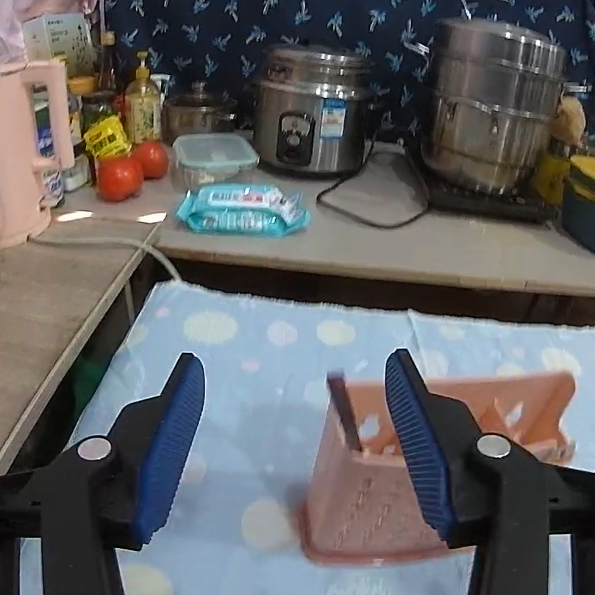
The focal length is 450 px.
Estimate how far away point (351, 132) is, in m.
0.901
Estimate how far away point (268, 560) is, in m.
0.277
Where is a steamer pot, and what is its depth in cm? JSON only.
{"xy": [498, 104], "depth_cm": 72.9}
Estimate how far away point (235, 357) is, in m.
0.474
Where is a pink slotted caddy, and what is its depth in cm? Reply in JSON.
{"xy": [365, 508], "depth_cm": 24.1}
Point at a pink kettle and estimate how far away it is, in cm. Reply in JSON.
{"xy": [12, 155], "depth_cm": 51.2}
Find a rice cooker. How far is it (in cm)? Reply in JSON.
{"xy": [314, 111], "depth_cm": 84.6}
